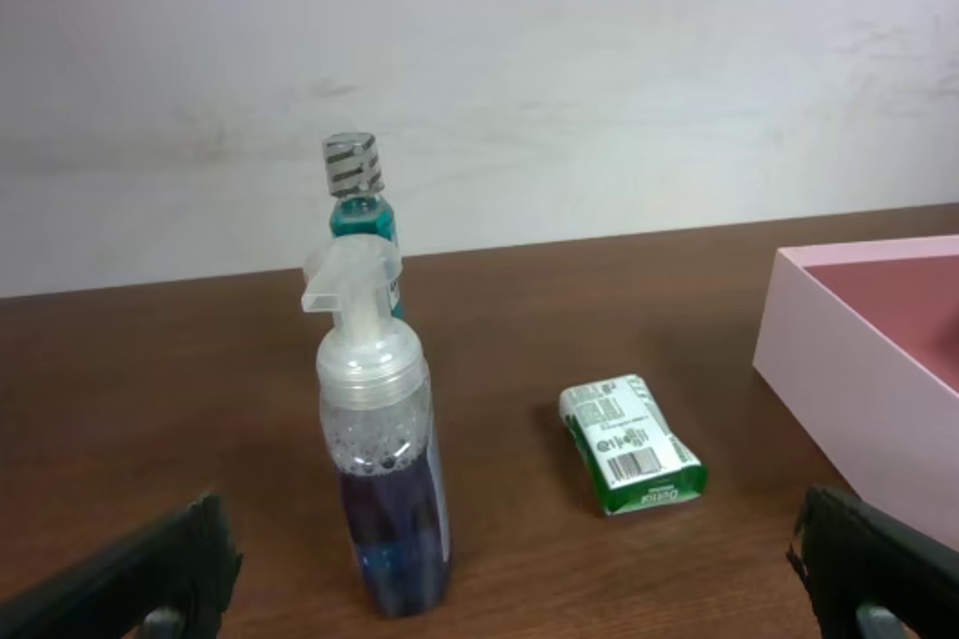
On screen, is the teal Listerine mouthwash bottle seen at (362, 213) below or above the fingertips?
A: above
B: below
A
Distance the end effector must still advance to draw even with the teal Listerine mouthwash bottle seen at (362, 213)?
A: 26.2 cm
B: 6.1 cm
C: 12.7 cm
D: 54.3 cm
A
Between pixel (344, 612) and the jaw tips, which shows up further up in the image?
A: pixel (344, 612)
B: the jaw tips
B
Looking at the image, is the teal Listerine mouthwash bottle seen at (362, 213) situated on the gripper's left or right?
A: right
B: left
B
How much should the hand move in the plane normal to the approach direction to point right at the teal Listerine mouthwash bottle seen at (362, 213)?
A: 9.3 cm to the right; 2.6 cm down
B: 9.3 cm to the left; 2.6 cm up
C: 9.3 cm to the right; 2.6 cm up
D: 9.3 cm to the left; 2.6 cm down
D
